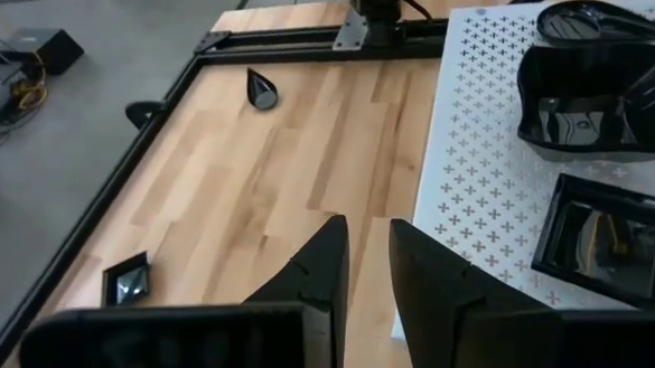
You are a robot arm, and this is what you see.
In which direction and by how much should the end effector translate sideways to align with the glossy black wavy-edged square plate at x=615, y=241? right 14.0 cm
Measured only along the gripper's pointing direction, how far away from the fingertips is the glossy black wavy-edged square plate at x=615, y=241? 7.3 cm
